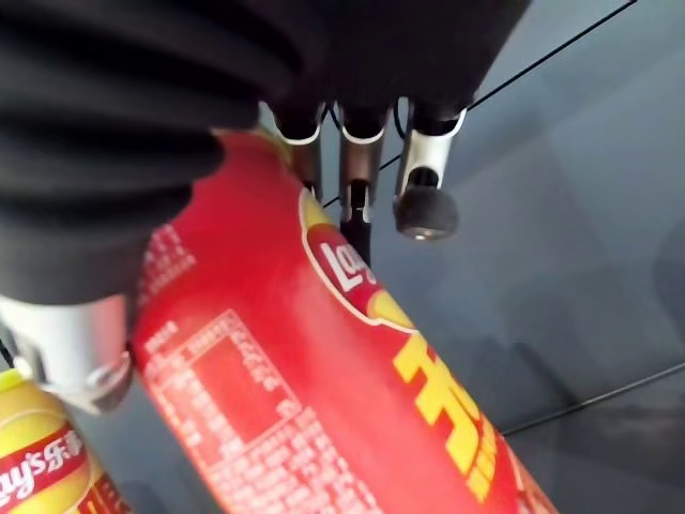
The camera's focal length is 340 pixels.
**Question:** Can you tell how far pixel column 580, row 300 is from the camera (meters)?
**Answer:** 0.238

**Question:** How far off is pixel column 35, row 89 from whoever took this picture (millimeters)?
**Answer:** 36

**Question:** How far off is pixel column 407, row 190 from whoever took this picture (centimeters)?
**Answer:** 10.4

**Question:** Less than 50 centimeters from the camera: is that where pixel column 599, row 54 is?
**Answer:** yes

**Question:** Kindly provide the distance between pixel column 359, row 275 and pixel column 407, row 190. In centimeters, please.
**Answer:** 3.2

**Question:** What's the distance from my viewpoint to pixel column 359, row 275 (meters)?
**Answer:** 0.095

